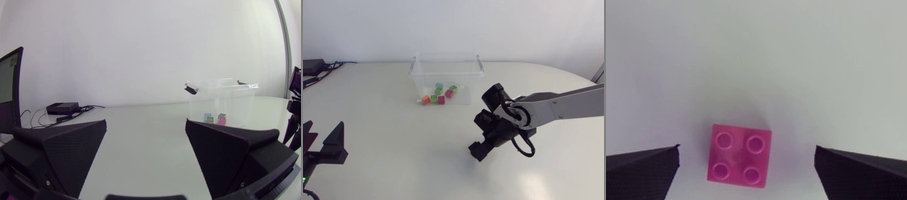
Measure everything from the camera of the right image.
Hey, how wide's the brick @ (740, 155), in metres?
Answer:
0.032 metres
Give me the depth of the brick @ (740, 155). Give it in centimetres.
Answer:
11.3 centimetres
